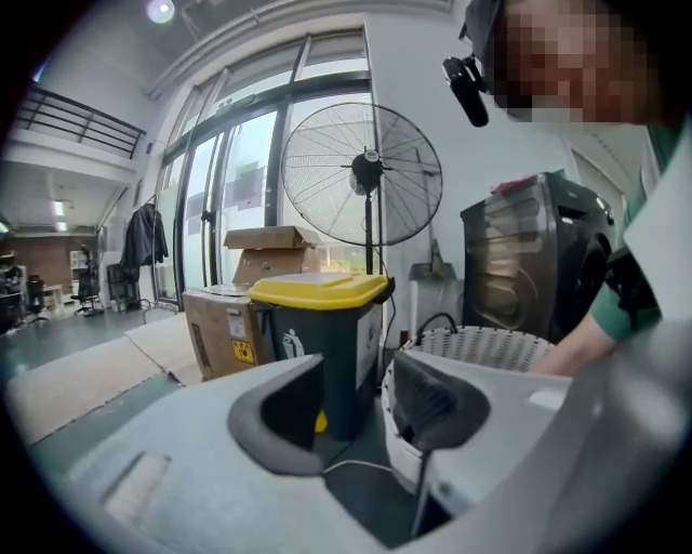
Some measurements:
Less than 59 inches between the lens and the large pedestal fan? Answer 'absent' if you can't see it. yes
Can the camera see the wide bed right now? no
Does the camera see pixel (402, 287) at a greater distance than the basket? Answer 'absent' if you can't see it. yes
